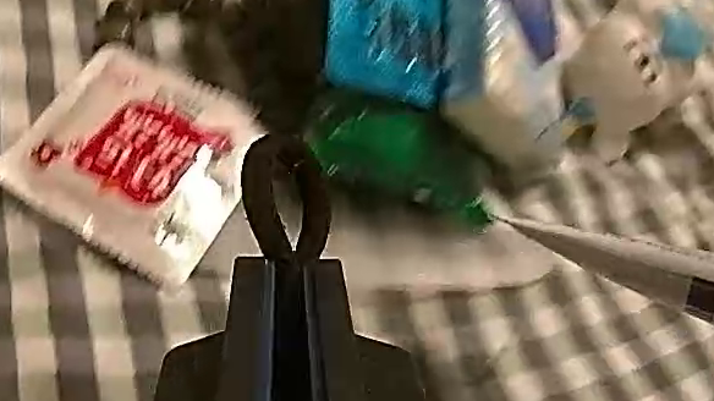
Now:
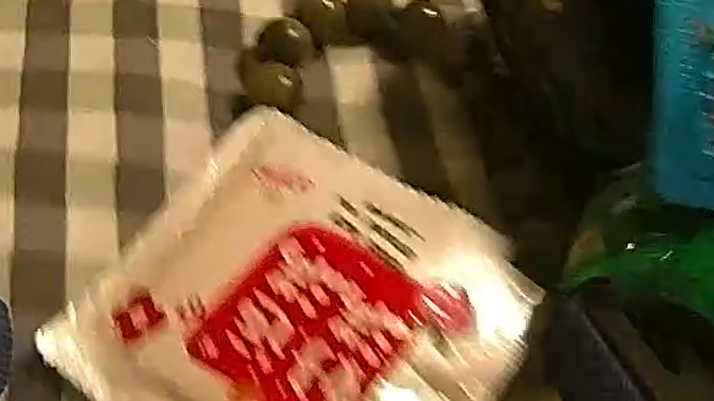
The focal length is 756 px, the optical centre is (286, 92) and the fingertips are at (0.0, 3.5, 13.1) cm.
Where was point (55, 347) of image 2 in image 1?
out of view
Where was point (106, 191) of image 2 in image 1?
[22, 92]
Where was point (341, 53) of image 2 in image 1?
[159, 17]
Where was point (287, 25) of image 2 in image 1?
[125, 0]
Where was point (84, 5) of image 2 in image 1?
out of view
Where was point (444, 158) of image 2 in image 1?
[220, 75]
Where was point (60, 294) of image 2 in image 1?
out of view
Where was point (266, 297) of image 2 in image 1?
[117, 137]
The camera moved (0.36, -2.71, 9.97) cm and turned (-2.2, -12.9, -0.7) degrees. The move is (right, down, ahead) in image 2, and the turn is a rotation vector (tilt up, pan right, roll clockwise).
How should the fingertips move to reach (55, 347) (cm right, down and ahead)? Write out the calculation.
Match in image 1: out of view, so can't triangulate
Depth ≈ 11.3 cm
Right of the camera ≈ -3.7 cm
Down from the camera ≈ 4.1 cm
Offset = (right, down, depth) − fingertips = (-3.7, 4.1, 11.3) − (0.0, 3.5, 13.1) = (-3.7, 0.6, -1.8) cm
Would the fingertips close on that exact spot? maybe
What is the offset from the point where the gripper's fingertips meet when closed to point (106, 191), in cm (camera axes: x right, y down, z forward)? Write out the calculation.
Match in image 1: (22, 92)
Lens distortion: small
With the camera's turn undone = (22, 92) rotated by (2.2, 12.9, 0.7) degrees = (202, 62)
Parallax in y = 62 − 191 = -129 px
Pixels from centre = 62 − 92 = -30 px
Depth = (focal length × move down − pixels from centre × move ahead) ÷ parallax = (756 × (-2.71) − (-30) × 9.97) ÷ (-129) = (-2048.76 − (-299.1)) ÷ (-129) = -1749.66 ÷ (-129) = 13.6 cm
Right of the camera = (x − centre x) × depth ÷ focal length = (106 − 286) × 13.6 ÷ 756 = -3.2 cm
Down from the camera = (y − centre y) × depth ÷ focal length = (191 − 92) × 13.6 ÷ 756 = 1.8 cm
Offset = (right, down, depth) − fingertips = (-3.2, 1.8, 13.6) − (0.0, 3.5, 13.1) = (-3.2, -1.7, 0.5) cm
Would the fingertips close on that exact spot? maybe
